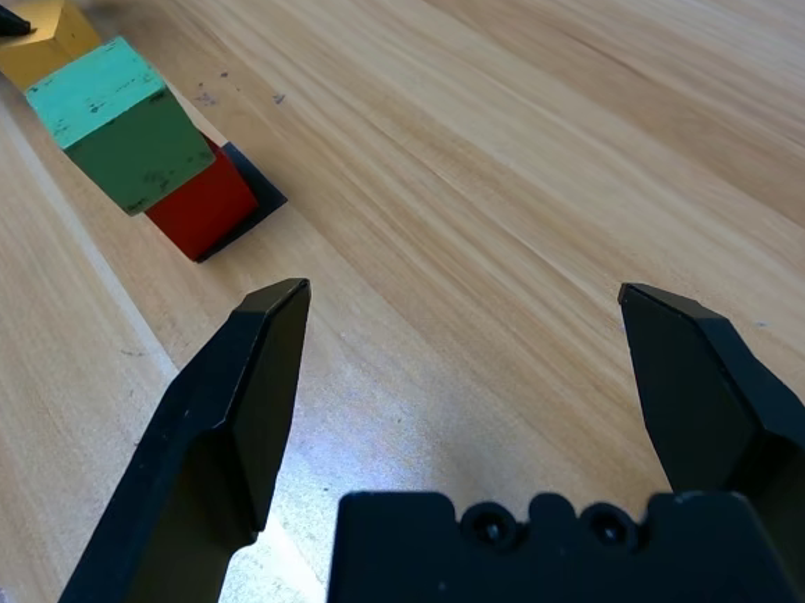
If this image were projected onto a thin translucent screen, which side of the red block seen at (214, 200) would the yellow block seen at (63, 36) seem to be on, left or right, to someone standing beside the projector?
Left.
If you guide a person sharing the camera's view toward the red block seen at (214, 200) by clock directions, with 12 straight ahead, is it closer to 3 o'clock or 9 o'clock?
9 o'clock.
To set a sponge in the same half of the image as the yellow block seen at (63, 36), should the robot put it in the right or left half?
Left.
